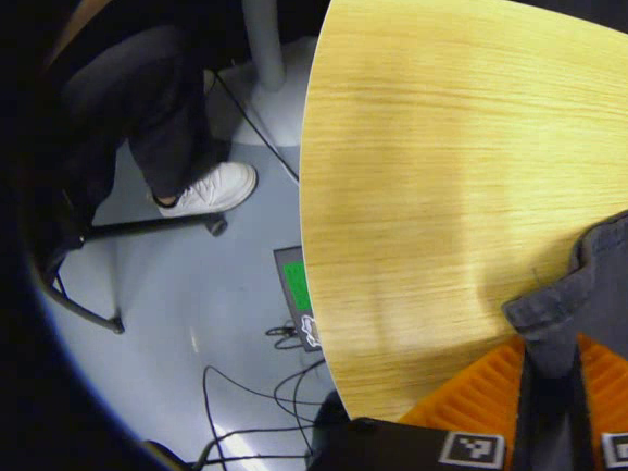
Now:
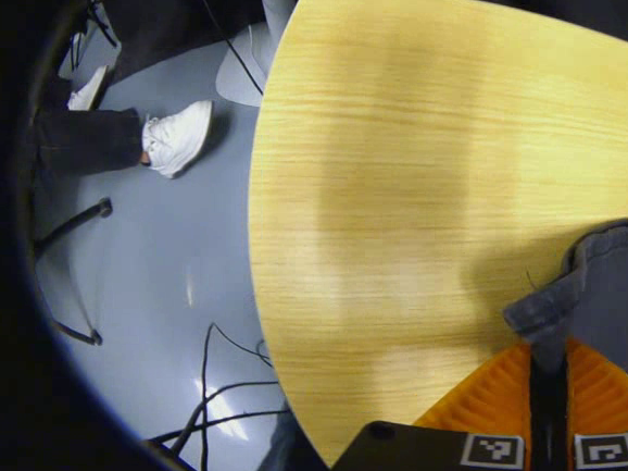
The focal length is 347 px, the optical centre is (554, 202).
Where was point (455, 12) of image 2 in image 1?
[487, 10]
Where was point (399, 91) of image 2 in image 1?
[450, 80]
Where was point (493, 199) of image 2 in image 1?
[553, 179]
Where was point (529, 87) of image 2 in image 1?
[565, 77]
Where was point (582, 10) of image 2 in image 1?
hidden
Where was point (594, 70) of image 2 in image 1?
[615, 62]
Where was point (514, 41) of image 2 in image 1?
[543, 37]
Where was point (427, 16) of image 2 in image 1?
[462, 13]
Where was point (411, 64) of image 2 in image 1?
[457, 55]
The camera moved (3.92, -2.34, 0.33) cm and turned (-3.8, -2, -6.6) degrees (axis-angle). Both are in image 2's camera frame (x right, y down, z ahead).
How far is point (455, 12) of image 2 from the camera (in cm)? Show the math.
In image 1: (487, 10)
Lens distortion: too large to triangulate
Depth by eye ≈ 17.2 cm
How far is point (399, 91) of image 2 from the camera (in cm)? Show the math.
In image 1: (450, 80)
Lens distortion: too large to triangulate
Depth by eye ≈ 15.3 cm
